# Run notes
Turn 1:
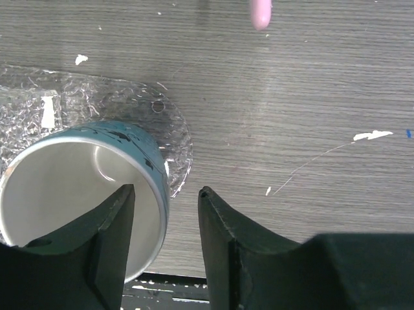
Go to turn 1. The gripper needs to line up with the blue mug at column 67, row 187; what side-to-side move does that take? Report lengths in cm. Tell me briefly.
That's 6.6 centimeters to the left.
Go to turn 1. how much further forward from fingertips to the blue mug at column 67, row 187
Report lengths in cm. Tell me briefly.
Looks like 2.4 centimeters.
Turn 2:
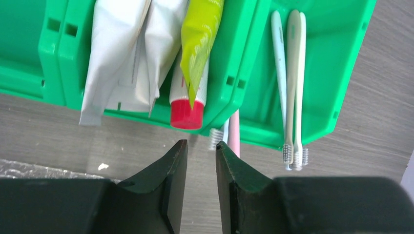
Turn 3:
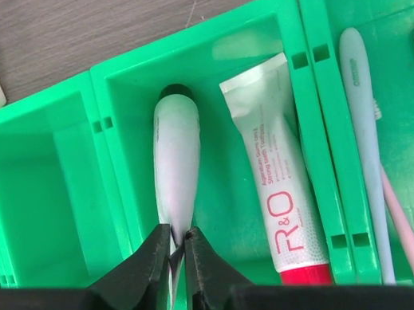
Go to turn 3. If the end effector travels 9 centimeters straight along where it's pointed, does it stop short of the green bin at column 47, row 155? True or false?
true
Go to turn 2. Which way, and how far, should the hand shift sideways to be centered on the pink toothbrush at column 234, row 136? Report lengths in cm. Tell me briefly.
It comes to 3.1 centimeters to the right.
